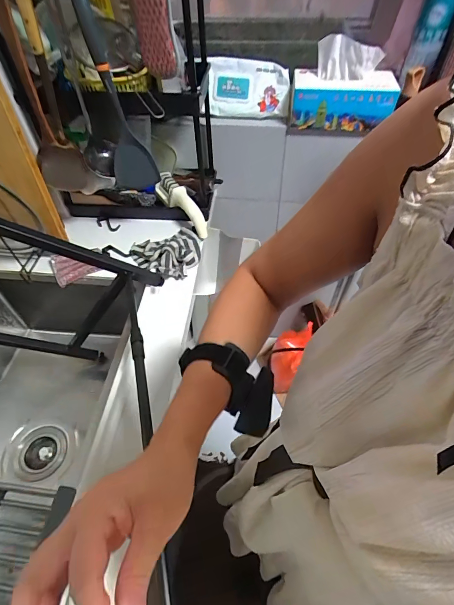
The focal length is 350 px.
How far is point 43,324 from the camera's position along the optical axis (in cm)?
92.4

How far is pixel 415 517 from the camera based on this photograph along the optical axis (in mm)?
205

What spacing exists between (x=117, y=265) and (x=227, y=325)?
1.189 ft

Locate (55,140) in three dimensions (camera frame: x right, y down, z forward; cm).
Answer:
(-35.0, -33.1, 71.5)

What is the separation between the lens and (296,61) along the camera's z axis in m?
0.853

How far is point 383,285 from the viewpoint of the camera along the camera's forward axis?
242mm

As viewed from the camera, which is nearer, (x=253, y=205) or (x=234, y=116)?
(x=234, y=116)

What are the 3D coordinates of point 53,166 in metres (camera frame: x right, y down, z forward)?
(-0.382, -0.300, 0.773)

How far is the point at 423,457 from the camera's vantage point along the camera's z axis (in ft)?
0.688

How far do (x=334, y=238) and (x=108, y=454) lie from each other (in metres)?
0.483

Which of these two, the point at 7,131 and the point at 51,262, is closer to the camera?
the point at 7,131

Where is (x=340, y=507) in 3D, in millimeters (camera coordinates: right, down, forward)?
(82, 148, 254)

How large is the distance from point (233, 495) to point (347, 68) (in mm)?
951

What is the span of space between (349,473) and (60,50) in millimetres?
847

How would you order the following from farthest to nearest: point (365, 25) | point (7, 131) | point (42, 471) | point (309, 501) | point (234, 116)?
point (365, 25)
point (234, 116)
point (42, 471)
point (7, 131)
point (309, 501)

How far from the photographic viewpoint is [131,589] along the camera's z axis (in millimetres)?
206

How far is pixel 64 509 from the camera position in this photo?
1.669 feet

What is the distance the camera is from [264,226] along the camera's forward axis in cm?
109.5

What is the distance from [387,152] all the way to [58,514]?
1.962 feet

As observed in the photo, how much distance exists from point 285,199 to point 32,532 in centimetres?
96.2

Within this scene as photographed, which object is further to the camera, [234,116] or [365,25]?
[365,25]

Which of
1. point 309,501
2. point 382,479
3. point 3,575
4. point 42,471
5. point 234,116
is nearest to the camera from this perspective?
point 382,479

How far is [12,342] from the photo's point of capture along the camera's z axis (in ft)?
2.504
